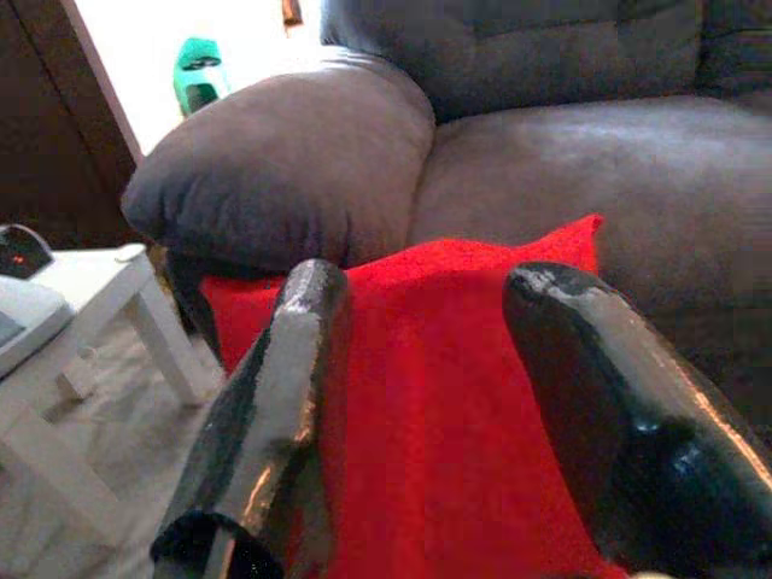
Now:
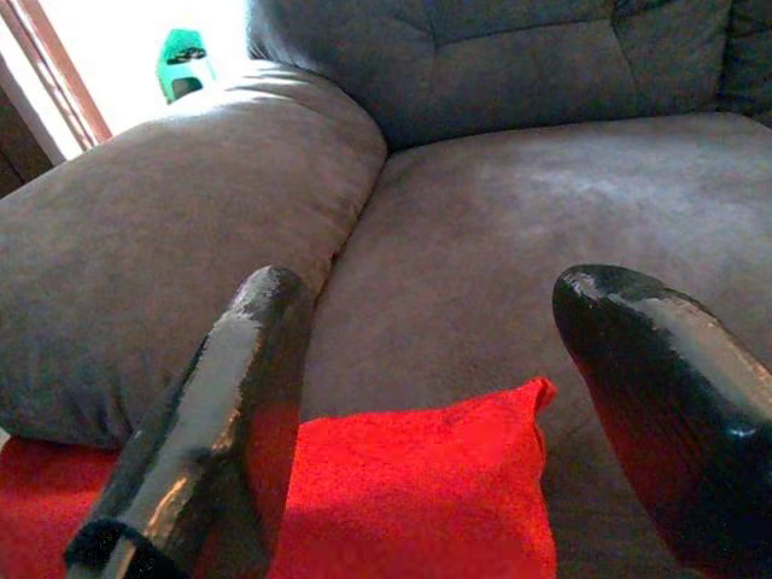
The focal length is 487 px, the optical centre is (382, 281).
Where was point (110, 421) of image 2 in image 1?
[308, 242]
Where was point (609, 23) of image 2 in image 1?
[614, 24]
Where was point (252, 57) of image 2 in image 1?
[325, 43]
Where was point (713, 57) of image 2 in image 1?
[691, 54]
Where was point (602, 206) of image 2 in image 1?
[618, 142]
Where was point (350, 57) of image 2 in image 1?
[410, 44]
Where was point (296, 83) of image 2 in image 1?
[367, 62]
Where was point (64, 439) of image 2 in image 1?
[267, 262]
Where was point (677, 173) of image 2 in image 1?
[669, 124]
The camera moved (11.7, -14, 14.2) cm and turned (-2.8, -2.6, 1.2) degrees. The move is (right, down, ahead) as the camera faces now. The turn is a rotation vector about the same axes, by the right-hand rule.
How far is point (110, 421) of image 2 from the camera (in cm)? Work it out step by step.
In image 1: (308, 242)
Lens distortion: small
With the camera's turn undone = (308, 242) rotated by (2.8, 2.6, -1.2) degrees = (329, 220)
Disparity in x = 329 - 110 = 219 px
Pixels from centre = 329 - 382 = -53 px
Depth = (focal length * move right - pixels from centre * move ahead) / disparity = (487 * 11.7 - (-53) * 14.2) / 219 = (5697.9 - (-752.6)) / 219 = 6450.5 / 219 = 29.5 cm
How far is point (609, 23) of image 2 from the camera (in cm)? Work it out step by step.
In image 1: (614, 24)
Lens distortion: small
With the camera's turn undone = (614, 24) rotated by (2.8, 2.6, -1.2) degrees = (643, -19)
Disparity in y = -19 - 23 = -42 px
Pixels from centre = -19 - 281 = -300 px
Depth = (focal length * move down - pixels from centre * move ahead) / disparity = (487 * (-14) - (-300) * 14.2) / (-42) = (-6818 - (-4260)) / (-42) = -2558 / (-42) = 60.9 cm
